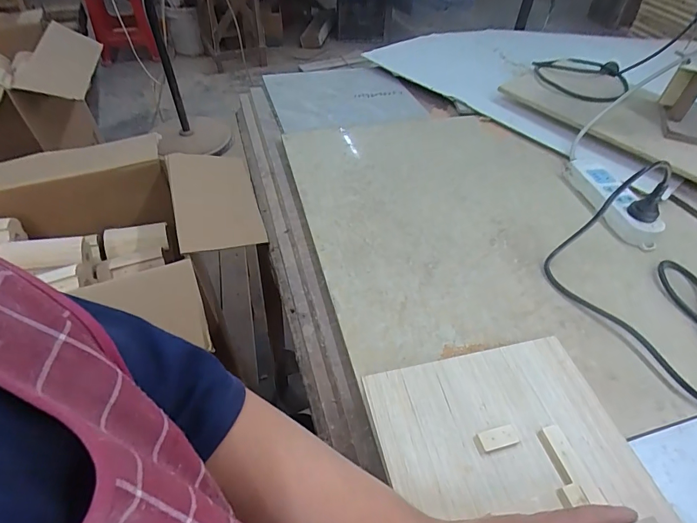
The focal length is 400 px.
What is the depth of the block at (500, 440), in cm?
34.0
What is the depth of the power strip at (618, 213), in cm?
59.0
